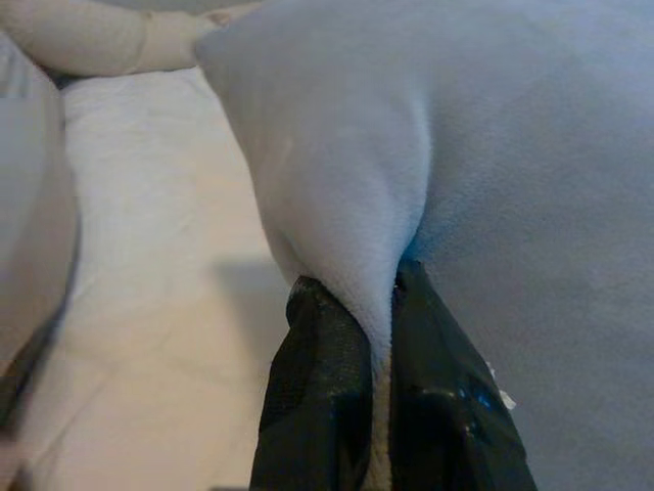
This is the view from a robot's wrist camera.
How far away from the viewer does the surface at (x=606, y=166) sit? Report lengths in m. Approximately 0.097m.
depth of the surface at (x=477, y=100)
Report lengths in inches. Approximately 4.2in.
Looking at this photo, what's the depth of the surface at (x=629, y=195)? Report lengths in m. Looks like 0.093m.
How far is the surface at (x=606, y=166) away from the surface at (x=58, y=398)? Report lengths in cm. It comes to 35.5cm.
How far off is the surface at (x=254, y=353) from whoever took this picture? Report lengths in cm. The camera is 33.8cm from the surface at (x=254, y=353).
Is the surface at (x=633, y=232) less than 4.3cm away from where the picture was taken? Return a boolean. False
